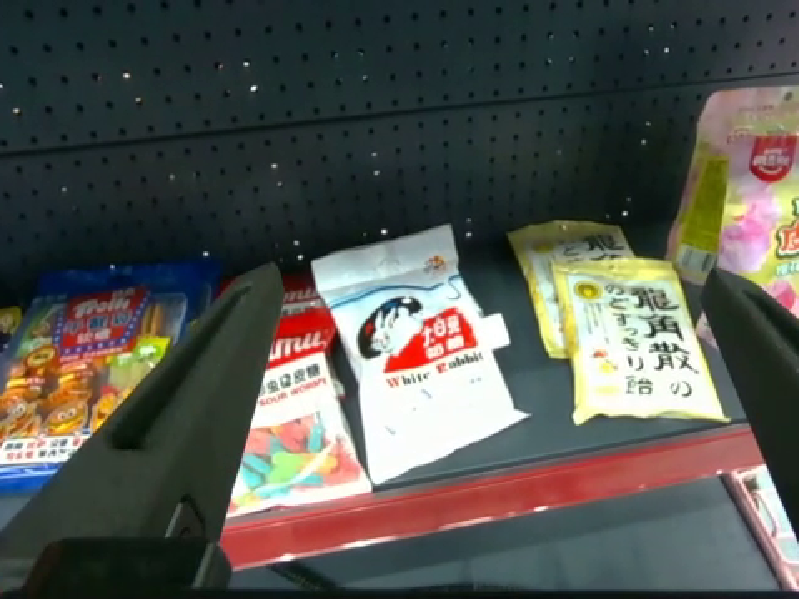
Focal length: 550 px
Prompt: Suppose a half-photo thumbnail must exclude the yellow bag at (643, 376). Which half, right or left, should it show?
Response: Left

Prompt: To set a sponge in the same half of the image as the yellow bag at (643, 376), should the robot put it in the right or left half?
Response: Right

